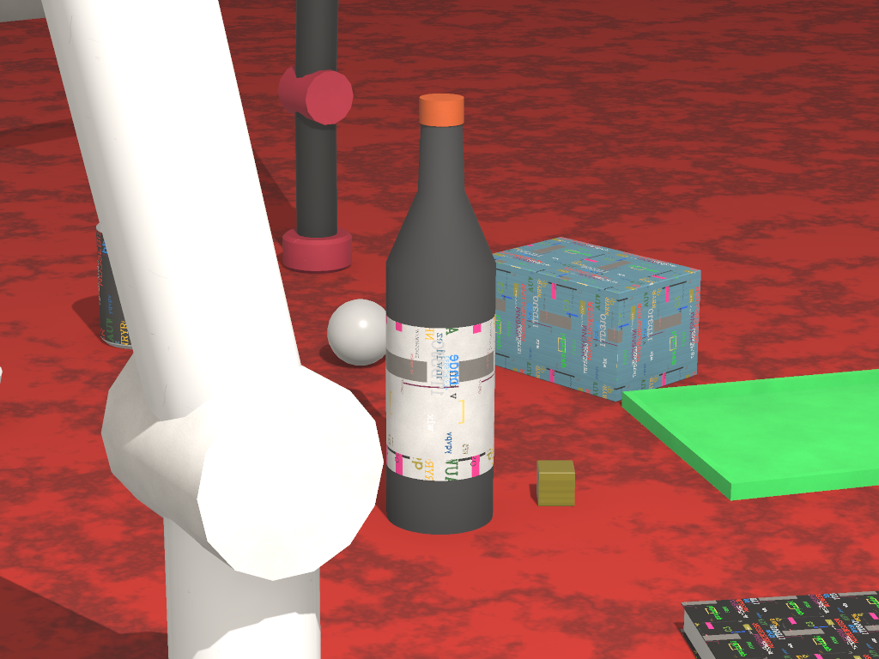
Measured from the camera, the box @ (596, 317) is 1.7 metres away.
When the ball @ (358, 332) and the bottle @ (440, 343) are compared by distance to the camera, the closer is the bottle.
In camera coordinates, the block @ (555, 483) has a depth of 1.5 metres.
